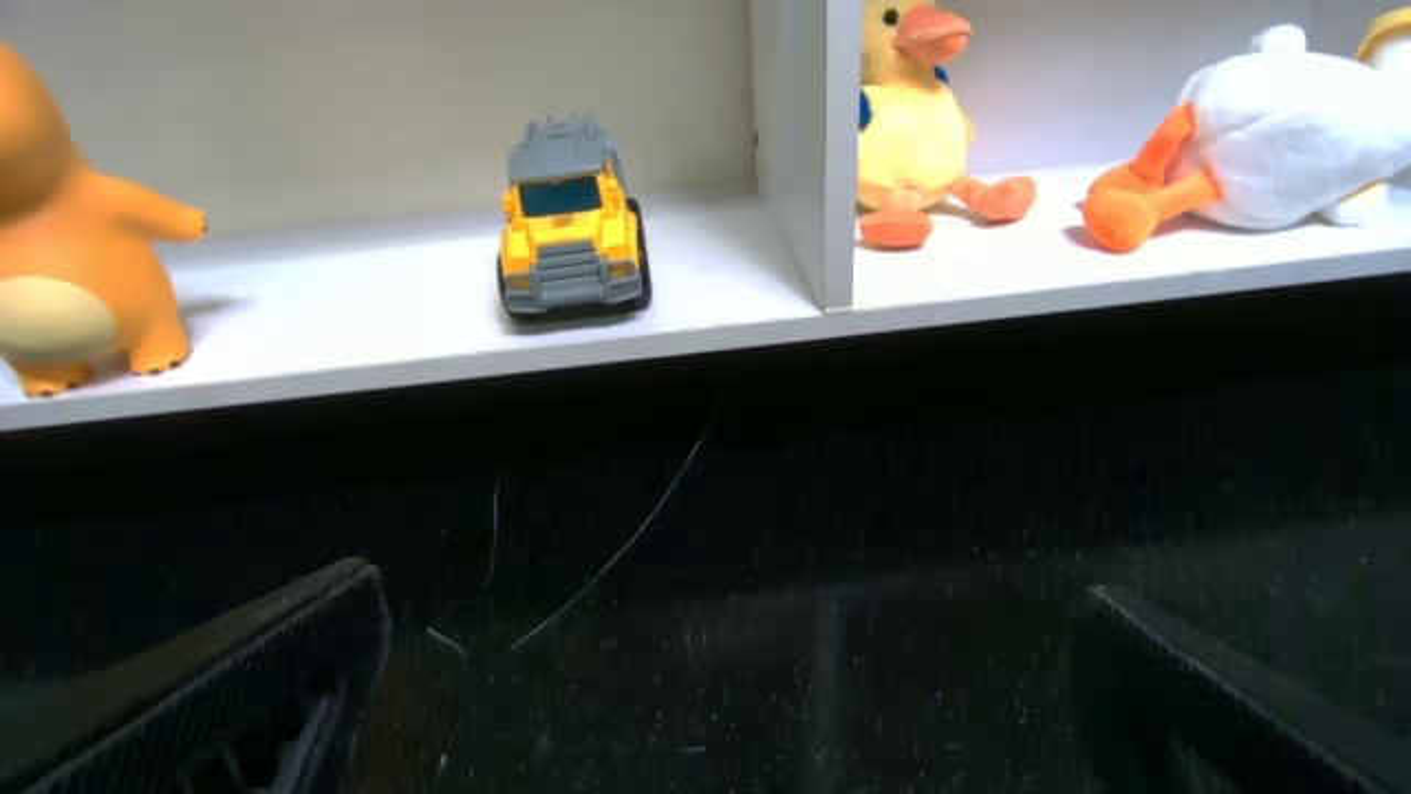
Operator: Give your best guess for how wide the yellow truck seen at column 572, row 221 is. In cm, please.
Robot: 5.4
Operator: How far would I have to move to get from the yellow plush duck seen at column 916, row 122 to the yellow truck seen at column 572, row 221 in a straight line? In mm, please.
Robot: 176
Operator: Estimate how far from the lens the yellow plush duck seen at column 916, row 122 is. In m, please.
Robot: 0.341
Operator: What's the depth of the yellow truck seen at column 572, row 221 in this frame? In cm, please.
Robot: 28.5
